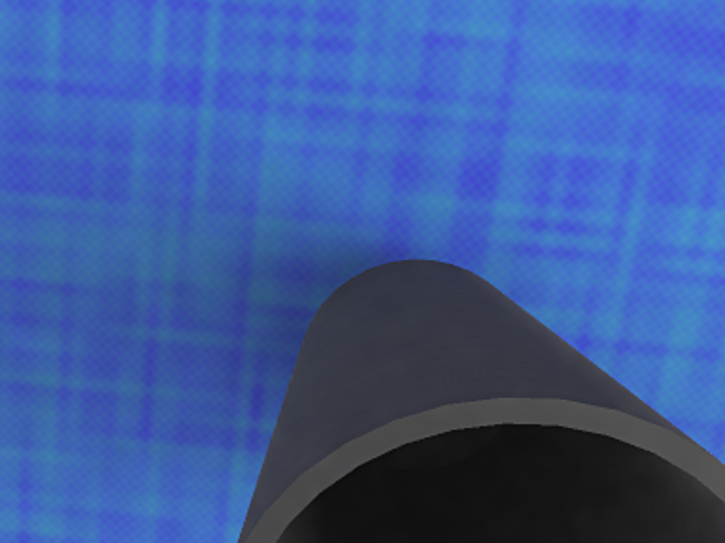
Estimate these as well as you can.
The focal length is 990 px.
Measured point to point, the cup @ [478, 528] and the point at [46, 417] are 9.3 cm apart.
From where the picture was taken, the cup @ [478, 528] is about 19.0 cm away.
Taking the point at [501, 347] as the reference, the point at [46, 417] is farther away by 7.7 cm.
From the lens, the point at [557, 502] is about 18.0 cm away.
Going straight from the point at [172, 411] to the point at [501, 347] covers 10.0 cm.
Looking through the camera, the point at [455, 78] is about 19.4 cm away.
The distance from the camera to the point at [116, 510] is 21.4 cm.
